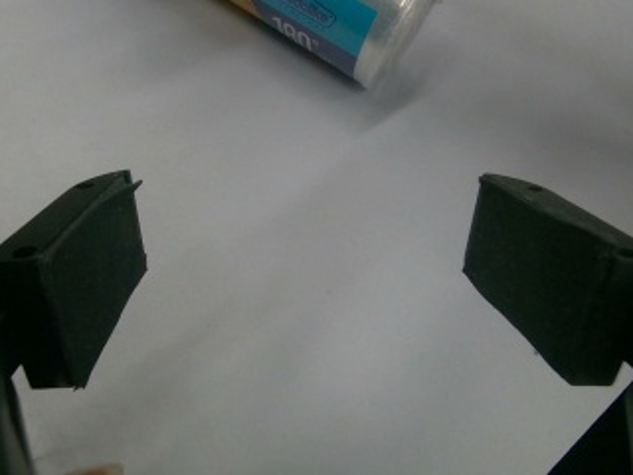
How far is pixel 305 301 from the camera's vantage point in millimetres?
166

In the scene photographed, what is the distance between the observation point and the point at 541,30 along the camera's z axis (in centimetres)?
25.7

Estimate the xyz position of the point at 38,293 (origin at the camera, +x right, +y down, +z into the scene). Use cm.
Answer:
(-4.4, 0.9, 6.4)

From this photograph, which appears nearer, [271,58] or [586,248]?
[586,248]

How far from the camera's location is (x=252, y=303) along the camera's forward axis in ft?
0.527

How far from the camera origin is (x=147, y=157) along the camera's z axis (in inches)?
6.82

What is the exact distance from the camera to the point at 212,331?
15.3cm

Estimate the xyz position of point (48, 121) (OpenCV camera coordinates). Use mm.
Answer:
(-112, -48, 169)

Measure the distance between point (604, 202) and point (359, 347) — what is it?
5.80 inches

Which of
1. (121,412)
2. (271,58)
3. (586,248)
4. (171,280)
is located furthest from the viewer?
(271,58)

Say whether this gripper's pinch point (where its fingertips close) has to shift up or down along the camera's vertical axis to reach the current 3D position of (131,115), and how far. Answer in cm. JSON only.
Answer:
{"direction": "up", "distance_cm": 4.8}

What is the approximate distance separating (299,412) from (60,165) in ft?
0.436

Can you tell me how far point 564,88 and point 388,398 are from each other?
19.7 cm

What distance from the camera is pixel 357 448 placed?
0.150 meters

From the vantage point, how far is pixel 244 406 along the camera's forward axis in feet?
0.480

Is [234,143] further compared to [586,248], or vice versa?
[234,143]

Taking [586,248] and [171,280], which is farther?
[171,280]

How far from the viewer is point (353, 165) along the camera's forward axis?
0.639 ft

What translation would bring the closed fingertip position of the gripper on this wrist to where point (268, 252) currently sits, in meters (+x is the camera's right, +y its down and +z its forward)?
(-0.015, 0.010, 0.062)

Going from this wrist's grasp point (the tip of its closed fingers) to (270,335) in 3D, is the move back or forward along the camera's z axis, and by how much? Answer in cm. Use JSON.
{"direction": "forward", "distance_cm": 5.0}

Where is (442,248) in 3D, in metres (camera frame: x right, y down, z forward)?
(0.053, 0.005, 0.189)

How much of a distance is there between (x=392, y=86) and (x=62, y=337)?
19.3cm

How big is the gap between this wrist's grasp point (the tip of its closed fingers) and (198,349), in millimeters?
72

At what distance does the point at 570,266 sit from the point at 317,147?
13.0cm

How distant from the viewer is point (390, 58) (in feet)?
0.656

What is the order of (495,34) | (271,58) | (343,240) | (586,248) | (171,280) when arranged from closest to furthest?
(586,248) < (171,280) < (343,240) < (271,58) < (495,34)

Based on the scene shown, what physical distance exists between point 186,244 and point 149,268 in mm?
17
